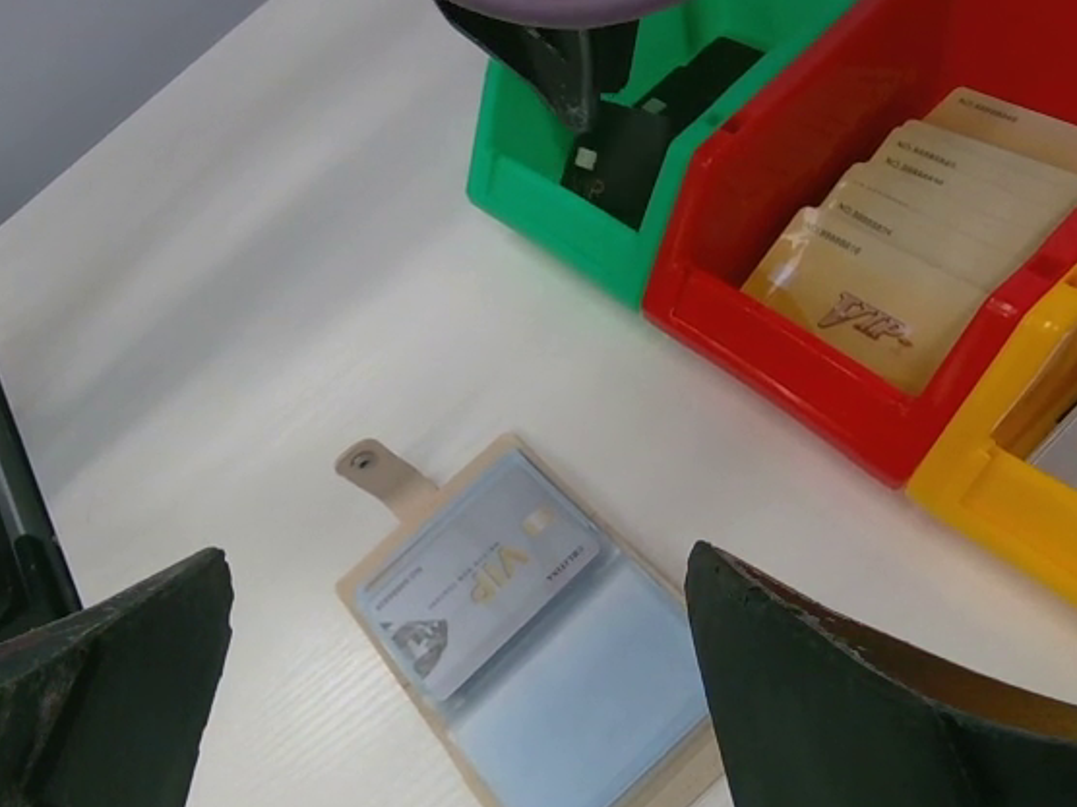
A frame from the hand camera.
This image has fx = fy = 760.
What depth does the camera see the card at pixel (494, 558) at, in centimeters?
30.6cm.
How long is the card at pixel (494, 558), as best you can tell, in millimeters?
92mm.
